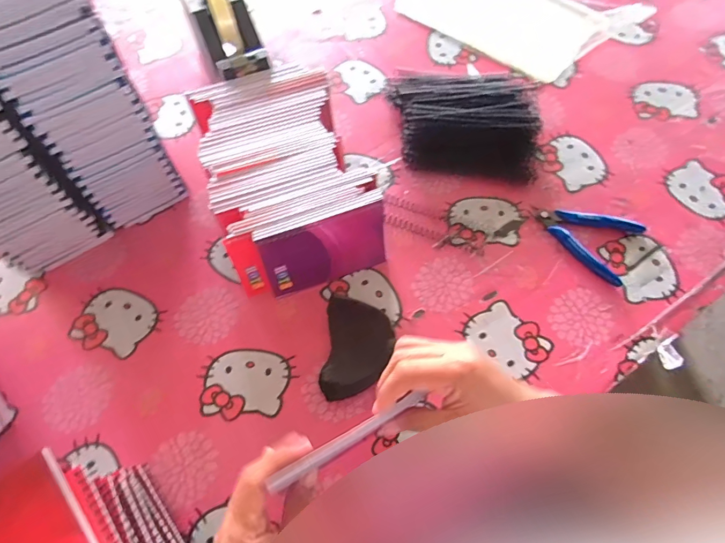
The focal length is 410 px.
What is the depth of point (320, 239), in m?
0.42
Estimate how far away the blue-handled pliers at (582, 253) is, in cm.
46.3
